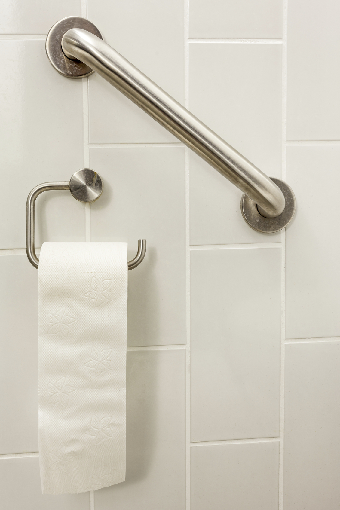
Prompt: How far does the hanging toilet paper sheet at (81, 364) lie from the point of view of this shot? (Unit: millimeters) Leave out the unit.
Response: 489

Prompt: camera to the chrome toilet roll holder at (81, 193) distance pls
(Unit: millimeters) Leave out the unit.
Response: 519

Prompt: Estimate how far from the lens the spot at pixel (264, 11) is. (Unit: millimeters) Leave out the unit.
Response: 530

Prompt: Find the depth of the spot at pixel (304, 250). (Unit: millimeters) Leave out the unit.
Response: 566

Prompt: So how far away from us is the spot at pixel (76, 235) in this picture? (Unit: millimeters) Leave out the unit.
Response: 536

